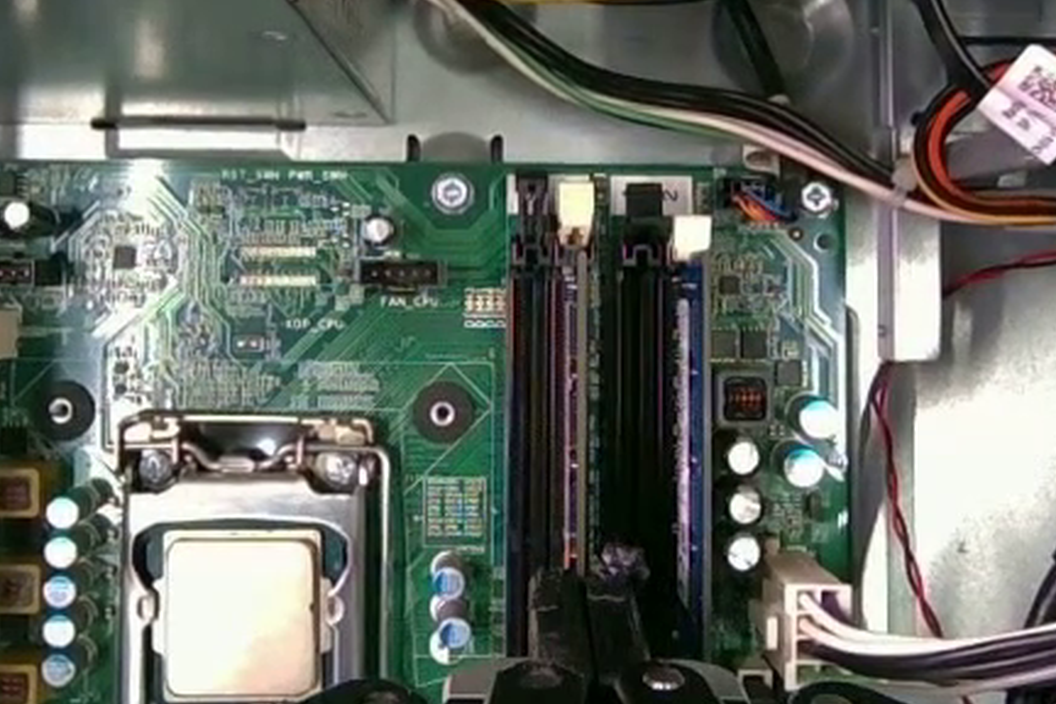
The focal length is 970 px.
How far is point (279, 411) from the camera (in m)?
0.19
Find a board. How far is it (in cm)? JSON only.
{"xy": [165, 287], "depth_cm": 19.2}
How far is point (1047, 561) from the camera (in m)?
0.21
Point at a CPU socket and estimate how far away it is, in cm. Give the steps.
Position in the image: (257, 514)
Edges: (125, 586), (392, 586)
Apparent size = 392 - 125 = 267 px
Physical size ≈ 5.1 cm
Depth = focal length · physical size / apparent size = 970 · 5.1 / 267 = 18.5 cm
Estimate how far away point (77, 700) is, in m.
0.19
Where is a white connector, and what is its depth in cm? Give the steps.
Position in the image: (795, 580)
Edges: (770, 666), (815, 563)
Apparent size = √((815 - 770)² + (666 - 563)²) = 112 px
Physical size ≈ 2.0 cm
Depth = focal length · physical size / apparent size = 970 · 2.0 / 112 = 17.3 cm
